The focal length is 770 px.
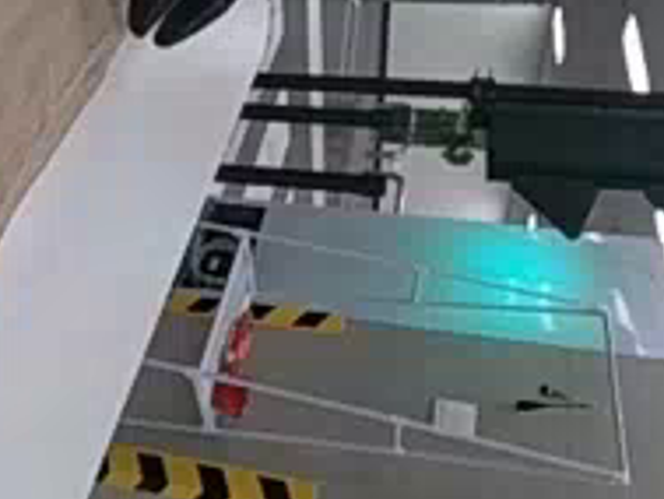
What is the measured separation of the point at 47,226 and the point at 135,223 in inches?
5.18

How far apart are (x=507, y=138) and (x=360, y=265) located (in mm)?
741

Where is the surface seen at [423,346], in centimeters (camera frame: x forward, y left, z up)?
(253.5, -28.2, -31.2)

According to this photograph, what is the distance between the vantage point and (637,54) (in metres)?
7.00

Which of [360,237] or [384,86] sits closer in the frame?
[384,86]

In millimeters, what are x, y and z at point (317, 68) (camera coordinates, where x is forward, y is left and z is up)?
(6463, 142, 1525)

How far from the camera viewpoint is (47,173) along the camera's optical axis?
430mm

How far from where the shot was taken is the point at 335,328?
2.59 m

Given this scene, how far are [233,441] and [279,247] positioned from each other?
0.78 meters

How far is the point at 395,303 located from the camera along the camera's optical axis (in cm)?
261.8

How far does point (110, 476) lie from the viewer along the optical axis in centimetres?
225.8

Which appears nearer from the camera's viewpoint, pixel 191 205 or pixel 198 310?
pixel 191 205

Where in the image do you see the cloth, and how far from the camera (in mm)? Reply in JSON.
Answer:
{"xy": [50, 19], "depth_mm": 388}

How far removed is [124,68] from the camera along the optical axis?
52.0 centimetres

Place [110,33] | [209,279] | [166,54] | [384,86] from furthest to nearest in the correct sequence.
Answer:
[209,279] > [384,86] > [166,54] > [110,33]

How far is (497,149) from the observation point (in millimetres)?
2216

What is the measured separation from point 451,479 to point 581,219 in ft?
2.77

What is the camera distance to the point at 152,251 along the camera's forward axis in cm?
60.9
